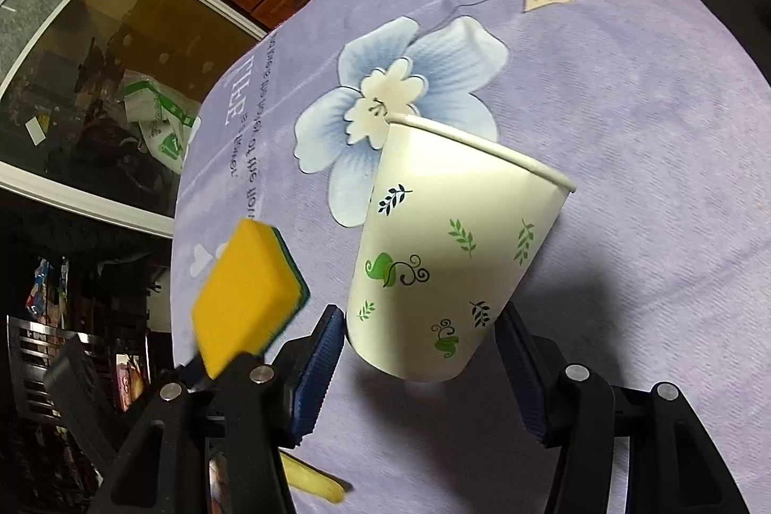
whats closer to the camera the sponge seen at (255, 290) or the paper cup The paper cup
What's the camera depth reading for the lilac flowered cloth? 14.7 cm
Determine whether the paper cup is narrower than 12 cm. Yes
